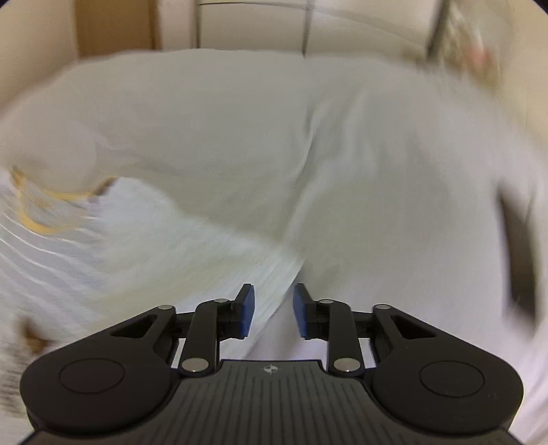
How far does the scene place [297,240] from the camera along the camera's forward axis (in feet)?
0.796

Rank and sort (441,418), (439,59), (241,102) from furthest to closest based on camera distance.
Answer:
1. (439,59)
2. (241,102)
3. (441,418)

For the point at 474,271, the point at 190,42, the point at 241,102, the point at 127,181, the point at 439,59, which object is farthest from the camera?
the point at 190,42

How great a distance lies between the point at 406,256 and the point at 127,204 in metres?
0.318

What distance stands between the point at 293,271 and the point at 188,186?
170mm

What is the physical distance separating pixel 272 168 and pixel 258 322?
0.190 m

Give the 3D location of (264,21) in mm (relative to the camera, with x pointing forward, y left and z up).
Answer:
(1245, 38, 1374)

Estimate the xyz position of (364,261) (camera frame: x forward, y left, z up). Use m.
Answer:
(0.218, -0.084, -0.026)

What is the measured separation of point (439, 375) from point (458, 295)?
21.2cm

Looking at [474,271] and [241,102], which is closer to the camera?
[474,271]

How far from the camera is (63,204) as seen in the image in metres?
0.278

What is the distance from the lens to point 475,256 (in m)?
0.226

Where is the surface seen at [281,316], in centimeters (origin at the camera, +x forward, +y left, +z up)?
(20.5, -0.9, -7.0)

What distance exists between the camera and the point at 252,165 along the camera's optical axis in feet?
1.060

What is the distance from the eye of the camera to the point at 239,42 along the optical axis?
137.6 cm

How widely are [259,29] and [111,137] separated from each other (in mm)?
1492

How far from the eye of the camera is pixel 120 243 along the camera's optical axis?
246mm

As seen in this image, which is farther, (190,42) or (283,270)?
(190,42)

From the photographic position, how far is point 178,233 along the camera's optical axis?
0.256 m

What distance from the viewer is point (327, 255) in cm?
22.5

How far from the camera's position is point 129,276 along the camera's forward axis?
22.4 centimetres

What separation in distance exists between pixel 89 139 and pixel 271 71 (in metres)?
0.473

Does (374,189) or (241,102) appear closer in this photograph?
(374,189)
